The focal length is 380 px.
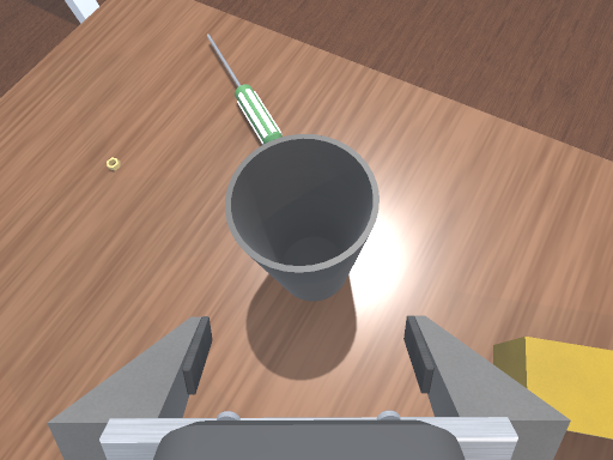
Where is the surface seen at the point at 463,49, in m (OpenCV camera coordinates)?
(0.580, -0.664, 1.396)

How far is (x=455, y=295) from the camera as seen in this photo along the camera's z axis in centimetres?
27.3

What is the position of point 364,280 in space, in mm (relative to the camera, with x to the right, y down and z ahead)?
(43, 38, 282)

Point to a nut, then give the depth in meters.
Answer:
[111,162], 0.337 meters

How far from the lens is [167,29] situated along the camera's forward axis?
15.81 inches

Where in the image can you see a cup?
(303, 211)

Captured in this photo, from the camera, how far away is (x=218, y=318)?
0.915 feet

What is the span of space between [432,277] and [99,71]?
37.6 centimetres

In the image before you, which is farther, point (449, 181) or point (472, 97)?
point (472, 97)

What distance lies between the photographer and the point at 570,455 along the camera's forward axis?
23.1cm

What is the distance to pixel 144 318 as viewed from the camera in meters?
0.283

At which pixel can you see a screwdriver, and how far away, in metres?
(253, 107), 0.330 metres

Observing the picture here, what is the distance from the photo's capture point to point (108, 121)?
1.176 ft

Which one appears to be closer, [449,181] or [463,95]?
[449,181]

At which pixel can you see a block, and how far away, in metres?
(564, 379), 0.205 metres

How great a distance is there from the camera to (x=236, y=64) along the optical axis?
375 millimetres

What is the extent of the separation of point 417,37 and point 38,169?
4.736ft

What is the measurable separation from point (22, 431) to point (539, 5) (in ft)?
6.241

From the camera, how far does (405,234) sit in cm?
29.4

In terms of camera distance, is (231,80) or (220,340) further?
(231,80)

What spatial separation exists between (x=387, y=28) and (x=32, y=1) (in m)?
1.554
